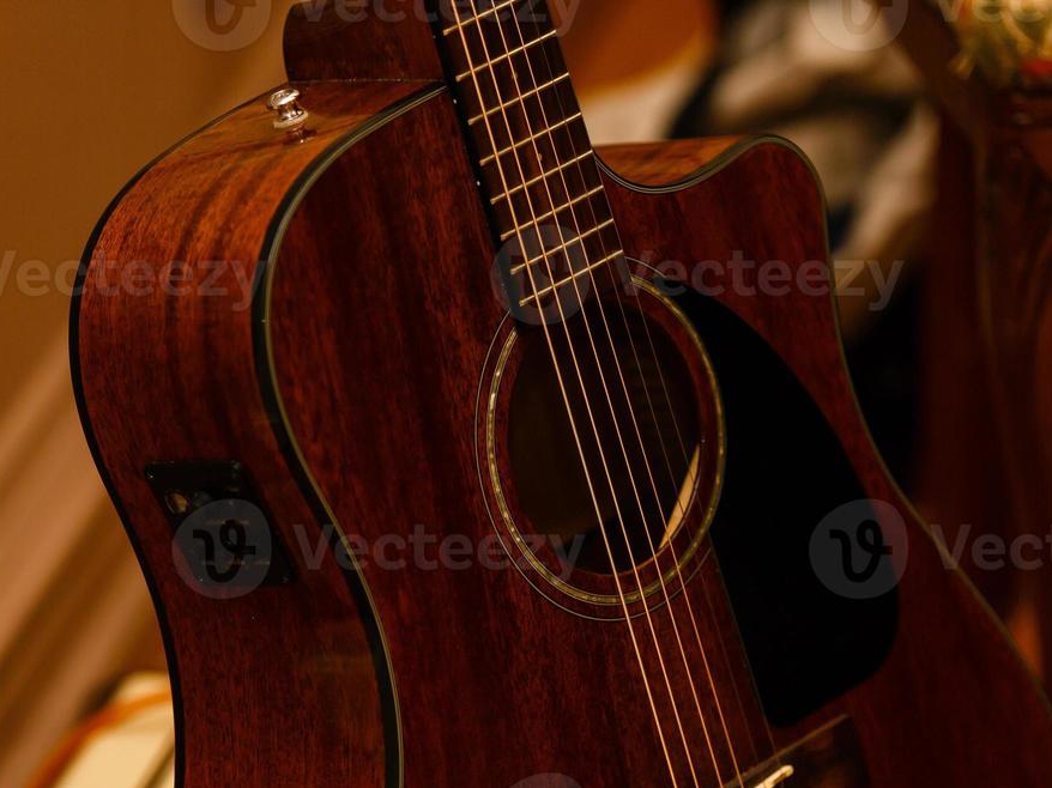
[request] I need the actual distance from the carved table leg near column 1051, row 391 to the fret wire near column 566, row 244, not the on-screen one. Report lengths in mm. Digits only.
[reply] 358
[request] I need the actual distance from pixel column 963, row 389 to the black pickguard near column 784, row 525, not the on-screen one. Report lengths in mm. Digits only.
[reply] 467
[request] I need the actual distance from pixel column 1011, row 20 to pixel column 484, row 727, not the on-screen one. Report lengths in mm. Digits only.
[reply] 470
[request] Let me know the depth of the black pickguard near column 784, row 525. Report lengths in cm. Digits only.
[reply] 118.6
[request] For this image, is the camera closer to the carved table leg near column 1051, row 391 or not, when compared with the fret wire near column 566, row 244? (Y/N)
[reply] N
